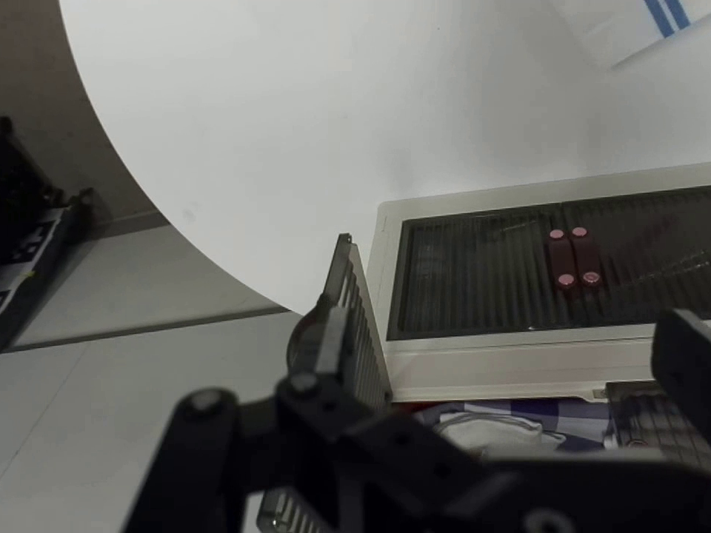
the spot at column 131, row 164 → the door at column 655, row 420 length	0.730 metres
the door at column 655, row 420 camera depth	0.456 metres
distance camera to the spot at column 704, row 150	0.631 metres
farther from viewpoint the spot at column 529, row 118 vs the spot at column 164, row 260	The spot at column 164, row 260
